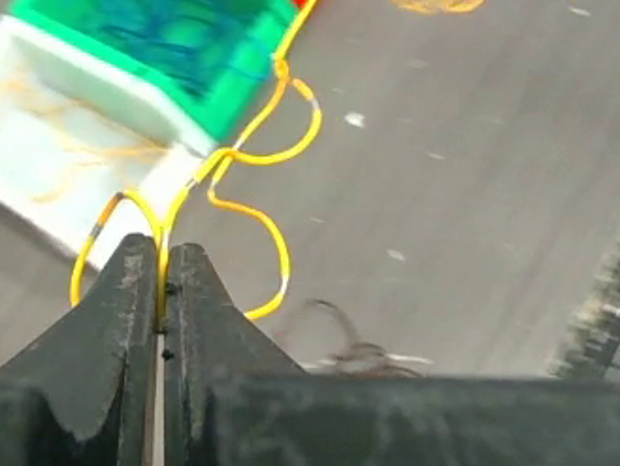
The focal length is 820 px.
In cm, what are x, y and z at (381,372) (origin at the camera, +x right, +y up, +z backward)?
(4.2, -8.7, -54.2)

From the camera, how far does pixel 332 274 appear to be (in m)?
0.567

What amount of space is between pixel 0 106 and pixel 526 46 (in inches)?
15.52

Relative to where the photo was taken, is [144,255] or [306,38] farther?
[306,38]

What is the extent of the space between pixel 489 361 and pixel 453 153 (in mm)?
144

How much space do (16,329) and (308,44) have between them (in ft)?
1.003

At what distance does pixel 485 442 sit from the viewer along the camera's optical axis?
3.6 centimetres

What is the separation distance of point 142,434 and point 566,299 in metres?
0.503

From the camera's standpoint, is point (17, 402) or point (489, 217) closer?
point (17, 402)

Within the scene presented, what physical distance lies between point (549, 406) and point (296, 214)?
546 mm

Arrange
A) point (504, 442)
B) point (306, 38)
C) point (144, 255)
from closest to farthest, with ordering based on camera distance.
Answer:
point (504, 442) < point (144, 255) < point (306, 38)

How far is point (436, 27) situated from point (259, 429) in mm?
624

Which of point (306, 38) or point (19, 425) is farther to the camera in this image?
point (306, 38)

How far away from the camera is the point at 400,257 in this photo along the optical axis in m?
0.568

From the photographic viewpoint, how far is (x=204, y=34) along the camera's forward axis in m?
0.626

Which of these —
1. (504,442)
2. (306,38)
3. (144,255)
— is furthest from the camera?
(306,38)

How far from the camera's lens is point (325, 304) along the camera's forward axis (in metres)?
0.559

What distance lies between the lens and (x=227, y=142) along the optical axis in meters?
0.604

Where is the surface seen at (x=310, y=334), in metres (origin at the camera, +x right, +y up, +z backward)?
(-0.003, -0.066, -0.553)

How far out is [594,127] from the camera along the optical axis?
0.595 metres

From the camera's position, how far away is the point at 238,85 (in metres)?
0.575

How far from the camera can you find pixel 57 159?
0.603 meters

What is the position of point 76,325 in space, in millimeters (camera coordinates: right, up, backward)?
(-29, -11, -98)
